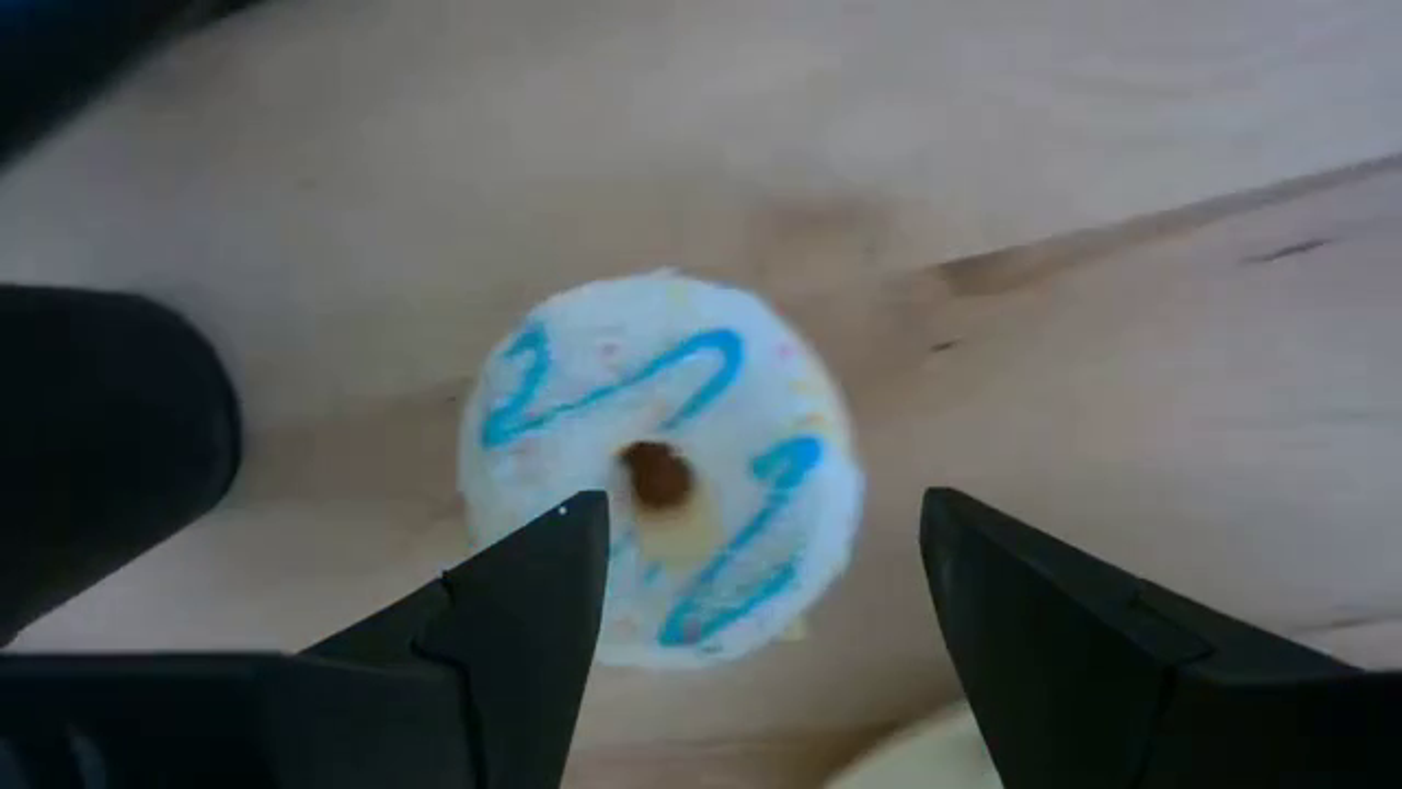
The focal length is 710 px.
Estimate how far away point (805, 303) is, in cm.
15.1
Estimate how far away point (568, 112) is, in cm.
15.1
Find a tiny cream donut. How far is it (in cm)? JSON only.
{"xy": [653, 397], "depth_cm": 13.1}
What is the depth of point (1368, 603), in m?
0.144
